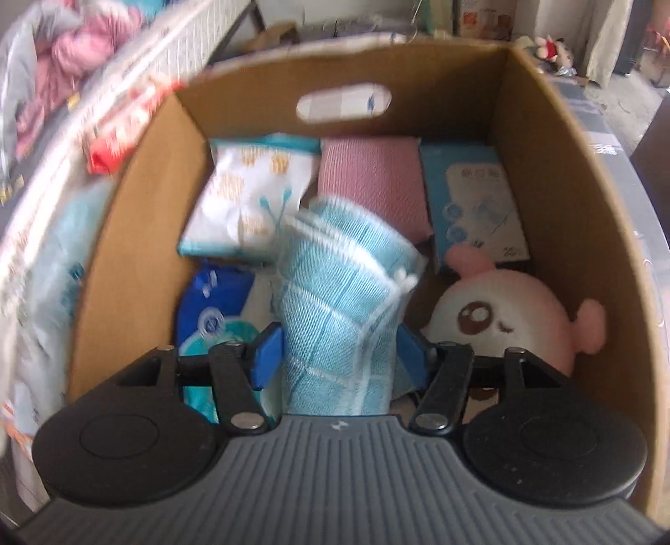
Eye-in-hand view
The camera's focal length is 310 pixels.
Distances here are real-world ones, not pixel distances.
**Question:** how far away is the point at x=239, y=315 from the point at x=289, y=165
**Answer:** 4.7 inches

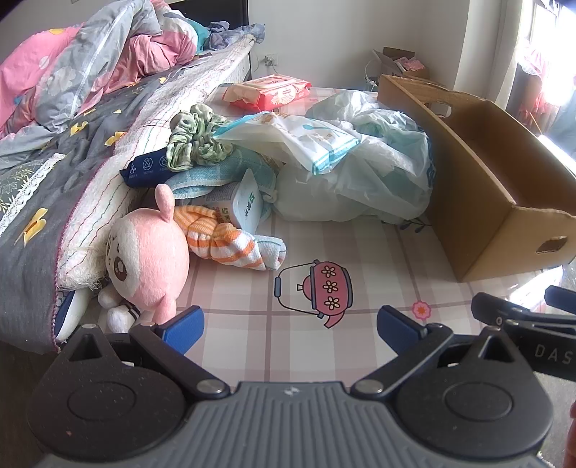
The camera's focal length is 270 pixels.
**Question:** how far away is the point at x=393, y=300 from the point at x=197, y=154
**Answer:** 9.4 inches

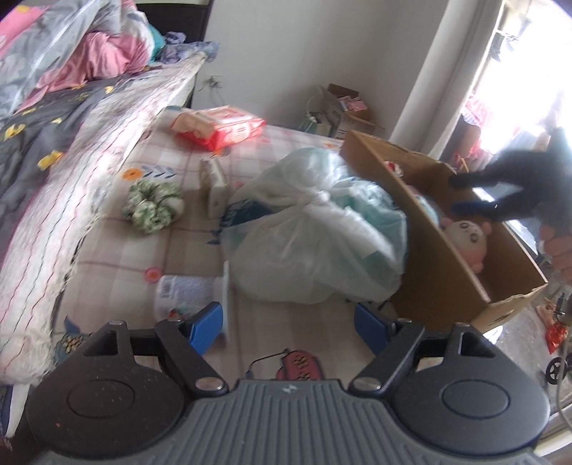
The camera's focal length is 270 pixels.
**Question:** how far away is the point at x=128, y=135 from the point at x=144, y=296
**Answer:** 11.1 inches

